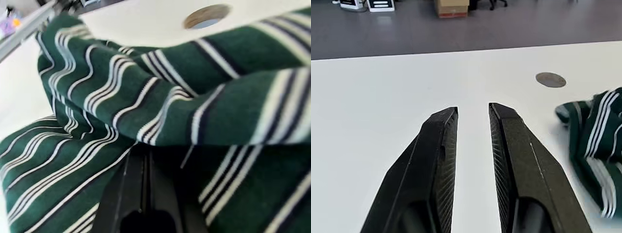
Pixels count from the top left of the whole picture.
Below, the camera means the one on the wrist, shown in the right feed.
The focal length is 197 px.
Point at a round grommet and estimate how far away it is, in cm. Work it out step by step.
Location: (551, 80)
Edges: (535, 77), (565, 82)
Apparent size = √((565 − 535)² + (82 − 77)²) = 30 px
Physical size ≈ 5.3 cm
Depth = focal length × physical size ÷ apparent size = 197 × 5.3 ÷ 30 = 34.8 cm
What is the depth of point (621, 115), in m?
0.227
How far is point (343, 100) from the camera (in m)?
0.296
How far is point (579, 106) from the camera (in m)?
0.252
